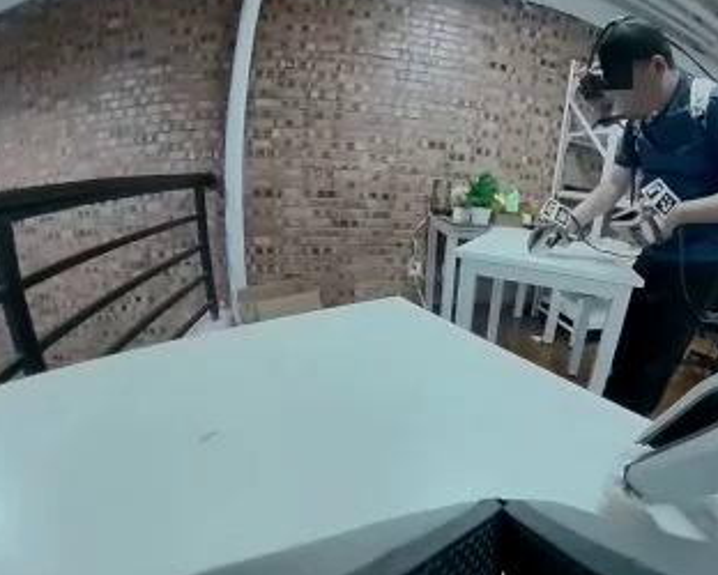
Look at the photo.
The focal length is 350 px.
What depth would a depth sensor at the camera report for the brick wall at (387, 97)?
223cm
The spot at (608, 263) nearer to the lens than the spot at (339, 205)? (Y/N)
Y
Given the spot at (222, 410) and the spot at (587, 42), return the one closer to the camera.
the spot at (222, 410)
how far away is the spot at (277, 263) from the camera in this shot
252cm
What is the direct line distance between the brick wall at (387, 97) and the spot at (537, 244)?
163cm
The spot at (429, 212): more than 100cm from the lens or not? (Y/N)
Y
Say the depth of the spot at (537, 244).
110cm
